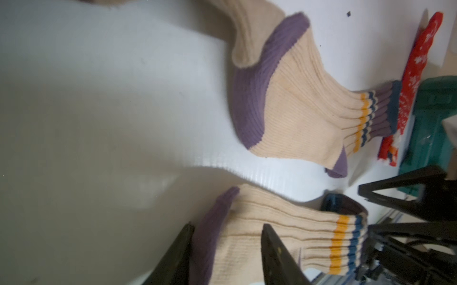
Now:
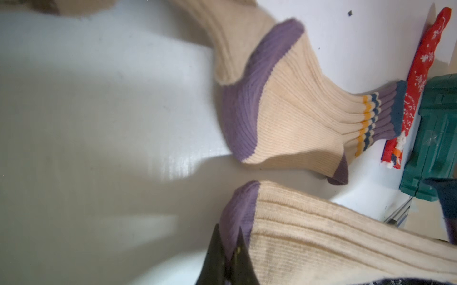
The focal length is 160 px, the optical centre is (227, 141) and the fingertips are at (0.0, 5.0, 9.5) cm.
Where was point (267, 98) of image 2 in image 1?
[273, 89]
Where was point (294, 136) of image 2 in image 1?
[297, 128]
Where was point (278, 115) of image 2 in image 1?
[283, 107]
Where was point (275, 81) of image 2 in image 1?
[280, 74]
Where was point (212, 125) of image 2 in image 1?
[223, 114]
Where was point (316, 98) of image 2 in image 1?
[318, 92]
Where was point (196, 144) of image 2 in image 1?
[207, 131]
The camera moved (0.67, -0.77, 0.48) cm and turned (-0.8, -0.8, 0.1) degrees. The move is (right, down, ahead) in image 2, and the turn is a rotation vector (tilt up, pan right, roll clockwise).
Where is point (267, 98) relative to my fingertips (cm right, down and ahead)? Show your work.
Same point in image 1: (273, 89)
Lens distortion: small, but non-square pixels can throw off triangulation
Depth ≈ 9.0 cm
Right of the camera ≈ 2.2 cm
Down from the camera ≈ -2.2 cm
From the fingertips = (right, down, depth) − fingertips = (2.2, -2.2, 9.0) − (0.0, 5.0, 9.5) = (2.2, -7.2, -0.5) cm
Between the fingers? no
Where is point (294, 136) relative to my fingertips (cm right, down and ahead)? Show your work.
Same point in image 1: (297, 128)
Lens distortion: small
Without the rotation = (297, 128) rotated by (0.8, 0.8, -0.1) degrees = (300, 126)
Disparity in y = 126 − 136 = -10 px
Pixels from centre = 126 − 141 = -15 px
Depth = (focal length × move down − pixels from centre × move ahead) / disparity = (160 × (-0.77) − (-15) × 0.48) / (-10) = (-123.2 − (-7.2)) / (-10) = -116 / (-10) = 11.6 cm
Right of the camera = (x − centre x) × depth / focal length = (294 − 227) × 11.6 / 160 = 4.9 cm
Down from the camera = (y − centre y) × depth / focal length = (136 − 141) × 11.6 / 160 = -0.4 cm
From the fingertips = (right, down, depth) − fingertips = (4.9, -0.4, 11.6) − (0.0, 5.0, 9.5) = (4.9, -5.4, 2.1) cm
Between the fingers? no
